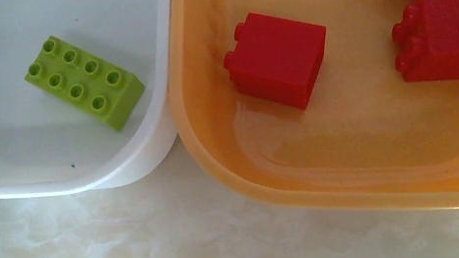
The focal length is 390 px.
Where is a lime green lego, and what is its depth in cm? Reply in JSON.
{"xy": [95, 86], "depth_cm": 21.7}
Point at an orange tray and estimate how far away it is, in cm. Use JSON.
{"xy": [377, 140], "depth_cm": 19.4}
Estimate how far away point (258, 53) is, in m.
0.18
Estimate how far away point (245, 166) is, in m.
0.20
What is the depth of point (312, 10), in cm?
21.5
